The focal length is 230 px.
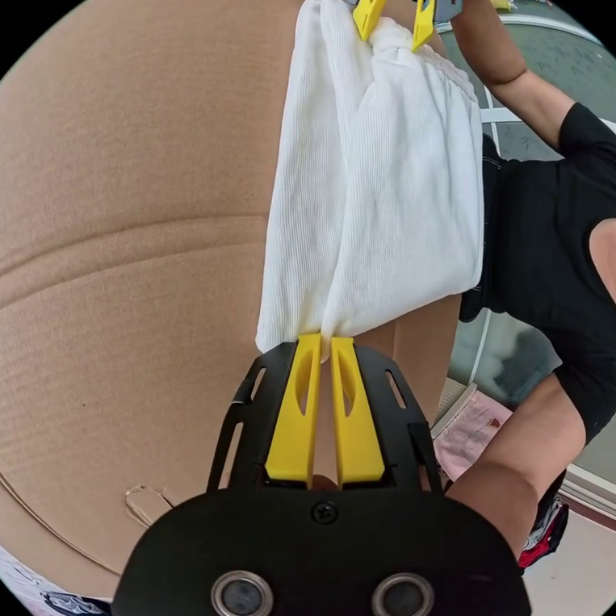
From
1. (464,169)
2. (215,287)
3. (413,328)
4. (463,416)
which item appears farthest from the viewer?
(463,416)

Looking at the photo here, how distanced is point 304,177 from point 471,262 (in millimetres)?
303

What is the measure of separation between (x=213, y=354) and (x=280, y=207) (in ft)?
0.466

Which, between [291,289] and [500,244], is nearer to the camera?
[291,289]

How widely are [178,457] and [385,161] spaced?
0.382 m

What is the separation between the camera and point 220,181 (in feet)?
0.550

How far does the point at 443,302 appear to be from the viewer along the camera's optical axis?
44.6 cm

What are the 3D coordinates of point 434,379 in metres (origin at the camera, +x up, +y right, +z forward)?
(-0.190, 0.351, 0.541)

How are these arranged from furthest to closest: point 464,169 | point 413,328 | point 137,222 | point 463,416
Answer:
point 463,416
point 413,328
point 464,169
point 137,222

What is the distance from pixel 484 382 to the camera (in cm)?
144.1

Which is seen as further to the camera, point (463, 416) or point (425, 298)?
point (463, 416)

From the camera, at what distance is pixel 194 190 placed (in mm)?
158

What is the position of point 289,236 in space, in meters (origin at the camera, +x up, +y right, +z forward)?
(0.061, -0.016, 0.191)

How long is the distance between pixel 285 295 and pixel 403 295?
0.149m

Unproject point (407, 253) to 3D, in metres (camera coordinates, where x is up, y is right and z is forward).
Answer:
(0.066, 0.113, 0.244)

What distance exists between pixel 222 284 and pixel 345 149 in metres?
0.176

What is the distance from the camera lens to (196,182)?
15.7 centimetres

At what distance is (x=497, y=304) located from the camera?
0.544 meters

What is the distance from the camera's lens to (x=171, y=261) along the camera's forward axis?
0.530 ft

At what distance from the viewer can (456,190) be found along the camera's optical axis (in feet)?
0.851

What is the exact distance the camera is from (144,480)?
0.165 metres

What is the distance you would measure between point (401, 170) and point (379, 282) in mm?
127

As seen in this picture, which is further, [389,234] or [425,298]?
[425,298]
